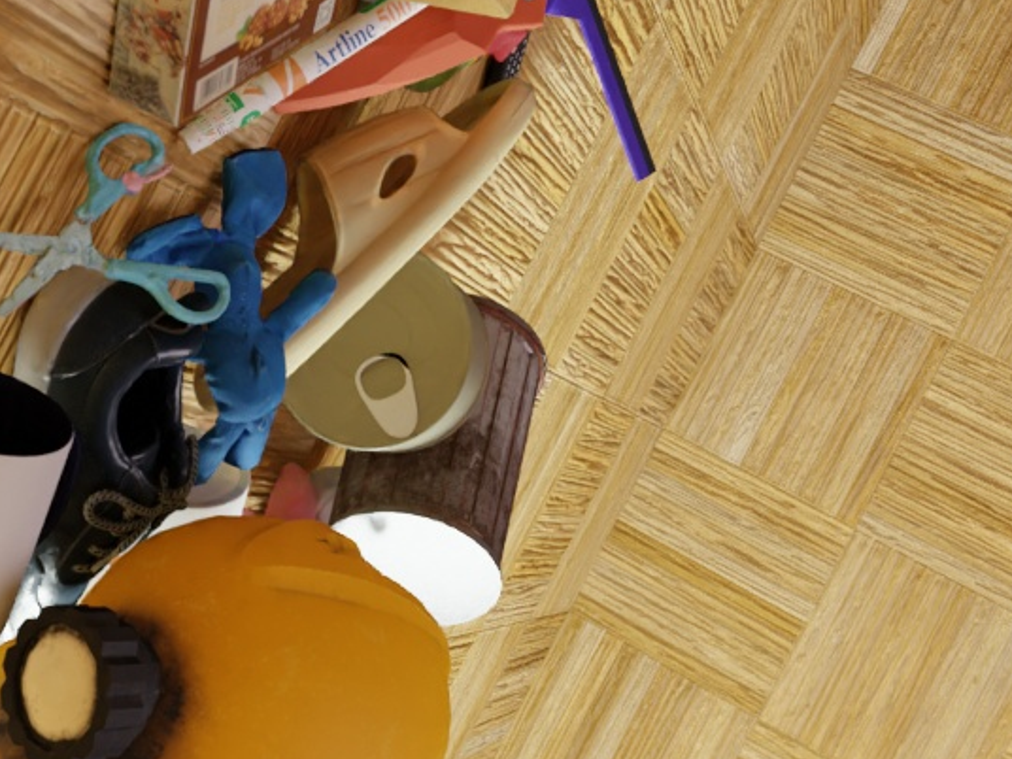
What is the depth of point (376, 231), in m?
0.948
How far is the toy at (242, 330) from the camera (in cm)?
89.4
